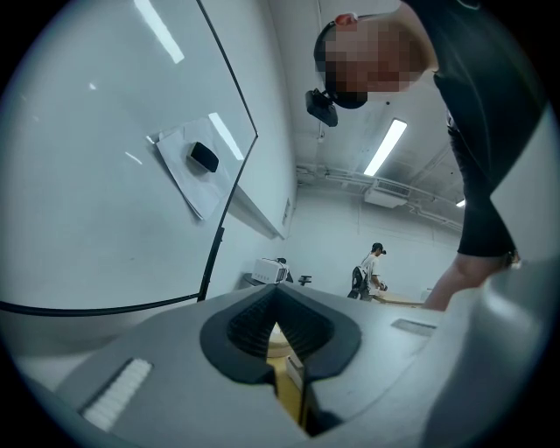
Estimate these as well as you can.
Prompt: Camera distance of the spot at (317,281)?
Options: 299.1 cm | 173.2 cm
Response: 299.1 cm

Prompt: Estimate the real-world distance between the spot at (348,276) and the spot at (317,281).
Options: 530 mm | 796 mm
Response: 796 mm

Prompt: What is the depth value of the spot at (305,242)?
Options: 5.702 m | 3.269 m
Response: 3.269 m

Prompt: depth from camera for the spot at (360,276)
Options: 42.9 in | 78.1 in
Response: 78.1 in

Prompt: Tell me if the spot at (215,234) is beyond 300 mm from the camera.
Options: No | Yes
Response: Yes

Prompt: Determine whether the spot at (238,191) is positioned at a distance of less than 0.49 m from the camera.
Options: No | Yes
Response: No

